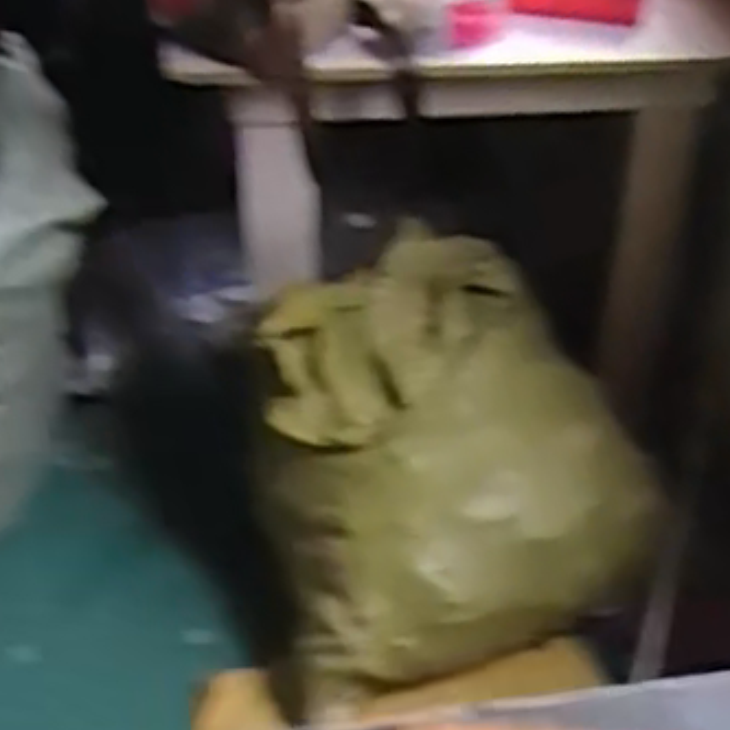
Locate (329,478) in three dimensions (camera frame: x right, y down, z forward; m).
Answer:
(-0.050, 0.164, 1.907)

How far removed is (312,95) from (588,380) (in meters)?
0.621

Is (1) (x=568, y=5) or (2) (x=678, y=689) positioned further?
(1) (x=568, y=5)

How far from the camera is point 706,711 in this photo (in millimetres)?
910

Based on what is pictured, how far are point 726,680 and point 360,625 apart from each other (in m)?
0.865

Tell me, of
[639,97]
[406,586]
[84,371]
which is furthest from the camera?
[84,371]

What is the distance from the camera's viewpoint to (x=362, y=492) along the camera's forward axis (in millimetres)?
1879

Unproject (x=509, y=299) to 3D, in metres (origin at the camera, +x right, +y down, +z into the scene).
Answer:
(0.225, -0.102, 2.061)

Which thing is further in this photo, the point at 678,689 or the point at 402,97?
the point at 402,97

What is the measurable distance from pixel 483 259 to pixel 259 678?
2.362 feet

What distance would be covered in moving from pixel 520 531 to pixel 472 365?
0.252 meters

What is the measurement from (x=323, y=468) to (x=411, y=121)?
51.3cm

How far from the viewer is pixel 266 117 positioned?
185.5 cm

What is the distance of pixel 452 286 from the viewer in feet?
6.679

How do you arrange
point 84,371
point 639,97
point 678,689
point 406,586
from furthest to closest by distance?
1. point 84,371
2. point 639,97
3. point 406,586
4. point 678,689

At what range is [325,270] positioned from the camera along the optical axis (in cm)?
202.0

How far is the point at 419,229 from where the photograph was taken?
2118 millimetres

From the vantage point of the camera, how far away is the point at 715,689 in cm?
93.4

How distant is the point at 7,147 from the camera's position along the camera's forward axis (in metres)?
1.957

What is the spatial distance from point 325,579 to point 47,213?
0.616 m

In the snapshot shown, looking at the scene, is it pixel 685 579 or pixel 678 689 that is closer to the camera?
pixel 678 689

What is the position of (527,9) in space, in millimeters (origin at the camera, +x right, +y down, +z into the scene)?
(222, -483, 1821)

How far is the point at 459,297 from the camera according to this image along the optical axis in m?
2.033
